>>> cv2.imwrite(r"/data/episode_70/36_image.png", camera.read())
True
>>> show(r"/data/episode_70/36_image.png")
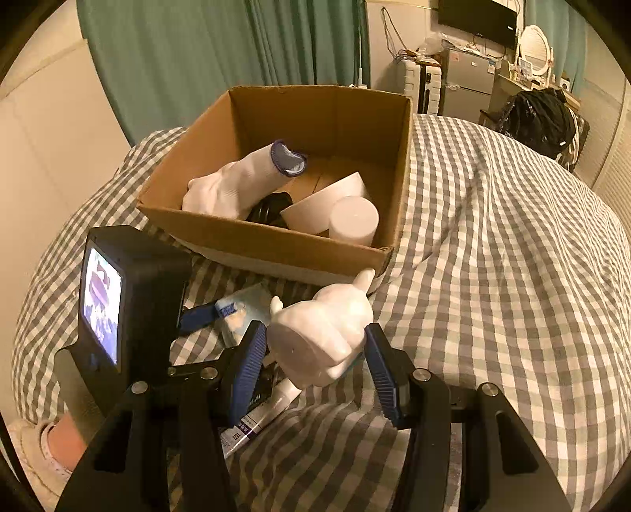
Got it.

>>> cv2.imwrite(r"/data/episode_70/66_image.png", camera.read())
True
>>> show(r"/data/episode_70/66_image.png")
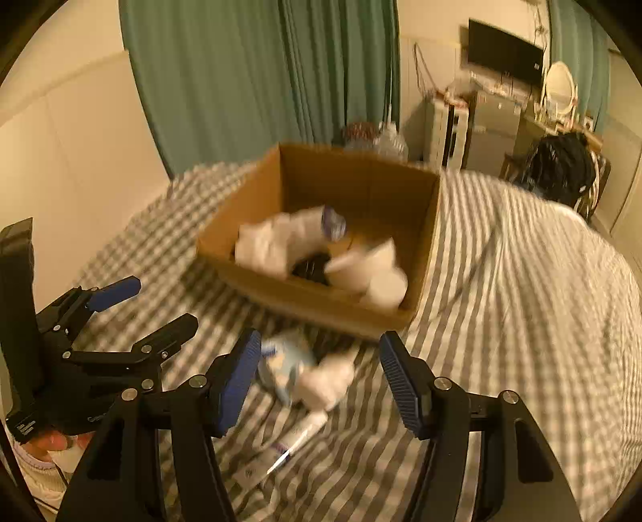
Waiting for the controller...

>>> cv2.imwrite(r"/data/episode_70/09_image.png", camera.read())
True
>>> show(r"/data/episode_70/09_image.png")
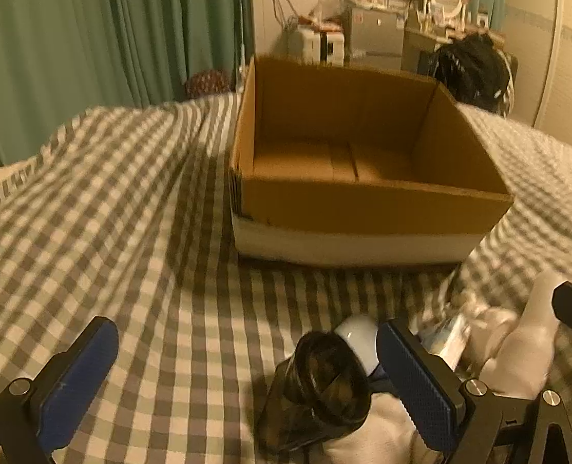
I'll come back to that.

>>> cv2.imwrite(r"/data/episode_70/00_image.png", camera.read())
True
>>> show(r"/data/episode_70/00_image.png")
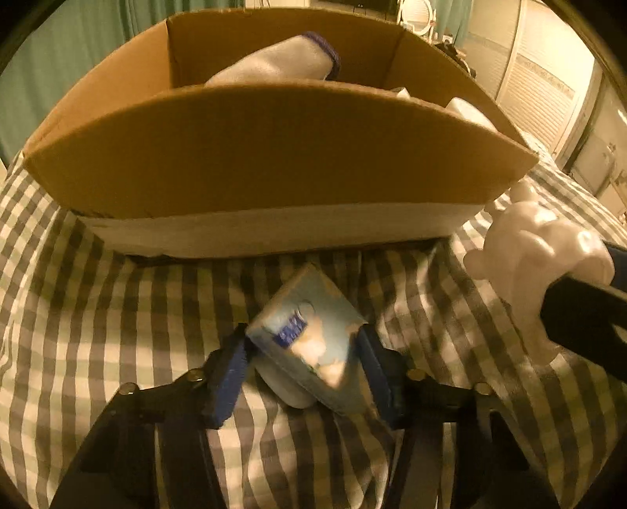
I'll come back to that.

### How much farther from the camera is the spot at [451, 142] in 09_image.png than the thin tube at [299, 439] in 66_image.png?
8.8 cm

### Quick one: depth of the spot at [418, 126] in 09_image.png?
33.8 cm

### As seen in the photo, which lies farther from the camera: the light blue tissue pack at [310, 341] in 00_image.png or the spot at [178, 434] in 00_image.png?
The light blue tissue pack at [310, 341] in 00_image.png

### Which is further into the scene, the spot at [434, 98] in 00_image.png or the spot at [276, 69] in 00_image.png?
The spot at [434, 98] in 00_image.png

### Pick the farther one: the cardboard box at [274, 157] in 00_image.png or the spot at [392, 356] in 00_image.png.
The spot at [392, 356] in 00_image.png

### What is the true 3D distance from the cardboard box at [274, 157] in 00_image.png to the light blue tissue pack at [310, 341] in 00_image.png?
7.6 cm

